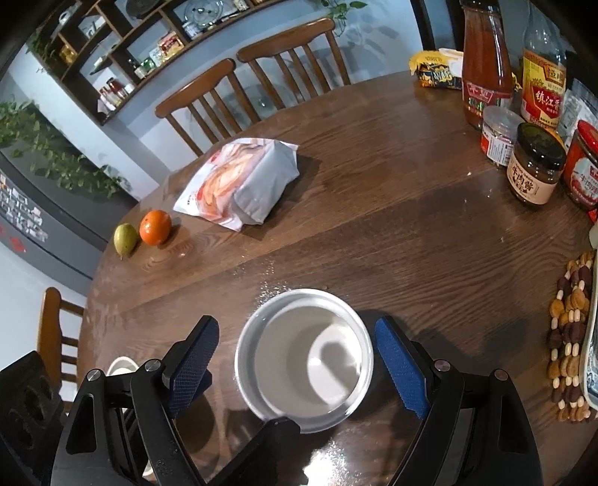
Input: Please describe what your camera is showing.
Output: An open black gripper with blue pads is over a dark wooden table with a round white bowl, a white bag, an orange fruit, a green fruit and several jars and bottles, with wooden chairs and wall shelves behind.
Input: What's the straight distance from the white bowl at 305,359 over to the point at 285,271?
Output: Taking depth into account, the white bowl at 305,359 and the point at 285,271 are 8.6 centimeters apart.
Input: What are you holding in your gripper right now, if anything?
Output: Nothing that I can see
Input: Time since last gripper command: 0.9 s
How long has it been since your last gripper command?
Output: It has been 0.9 s since my last gripper command.
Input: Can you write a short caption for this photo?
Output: A gripper reaches over a wooden dining table set with fruit, a bag and jars of condiments.
